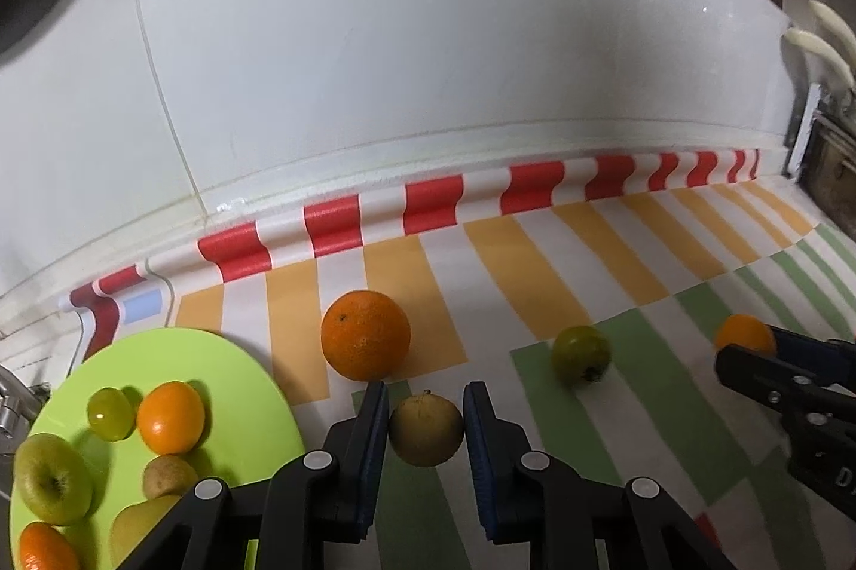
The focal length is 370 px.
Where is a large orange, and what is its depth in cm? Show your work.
Position in the image: (365, 333)
Edge pixels: (320, 336), (411, 336)
Size in pixels = 411 - 320 = 91 px
Actual size ≈ 4.0 cm
Depth = focal length · actual size / size in pixels = 370 · 4.0 / 91 = 16.3 cm
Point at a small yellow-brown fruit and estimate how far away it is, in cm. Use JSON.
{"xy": [427, 430], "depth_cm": 10.8}
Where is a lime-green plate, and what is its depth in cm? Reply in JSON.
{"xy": [238, 371], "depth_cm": 15.6}
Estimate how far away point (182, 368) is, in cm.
16.2
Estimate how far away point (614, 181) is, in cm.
25.9
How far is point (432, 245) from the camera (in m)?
0.237
